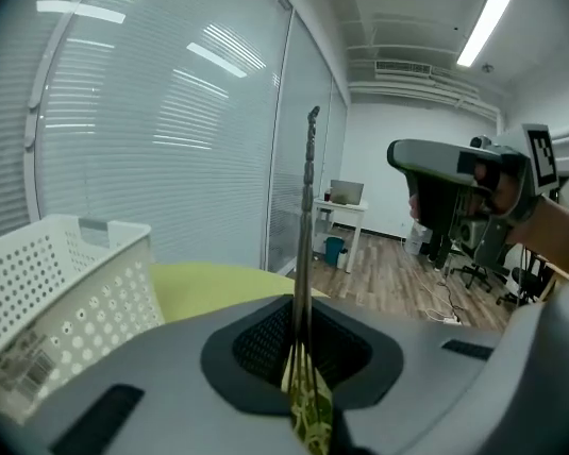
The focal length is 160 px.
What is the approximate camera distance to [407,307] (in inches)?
47.29

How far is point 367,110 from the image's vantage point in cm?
249.0

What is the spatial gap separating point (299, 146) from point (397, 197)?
2553 mm

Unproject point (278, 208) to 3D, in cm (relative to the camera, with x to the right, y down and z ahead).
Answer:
(-5.1, -14.5, 123.7)

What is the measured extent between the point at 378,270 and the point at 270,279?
6.300ft

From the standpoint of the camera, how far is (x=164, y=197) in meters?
0.529

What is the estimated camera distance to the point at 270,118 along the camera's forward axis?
88.6 cm

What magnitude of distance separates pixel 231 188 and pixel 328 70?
194.5 centimetres

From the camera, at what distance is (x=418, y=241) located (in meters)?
2.297

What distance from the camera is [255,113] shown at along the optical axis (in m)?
0.775

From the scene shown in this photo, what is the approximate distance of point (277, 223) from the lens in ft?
4.206

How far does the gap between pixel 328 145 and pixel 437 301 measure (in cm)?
232.0

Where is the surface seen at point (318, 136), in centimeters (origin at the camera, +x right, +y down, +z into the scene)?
(36.7, -101.2, 159.4)

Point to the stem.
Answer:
(306, 216)

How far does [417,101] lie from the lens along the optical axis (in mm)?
2011

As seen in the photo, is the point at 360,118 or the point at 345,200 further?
the point at 360,118

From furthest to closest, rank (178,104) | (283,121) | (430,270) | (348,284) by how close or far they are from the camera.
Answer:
(430,270) → (348,284) → (283,121) → (178,104)

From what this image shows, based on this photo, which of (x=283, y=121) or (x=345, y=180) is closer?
(x=283, y=121)
